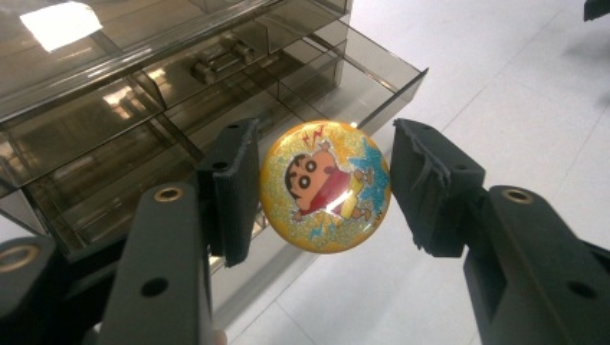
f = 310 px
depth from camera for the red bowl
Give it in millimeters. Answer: I don't see a red bowl.
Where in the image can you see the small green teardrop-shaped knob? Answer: I don't see any small green teardrop-shaped knob in this image.
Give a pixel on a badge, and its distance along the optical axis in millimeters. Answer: column 325, row 186, 101mm
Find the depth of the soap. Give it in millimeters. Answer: I can't see the soap here.
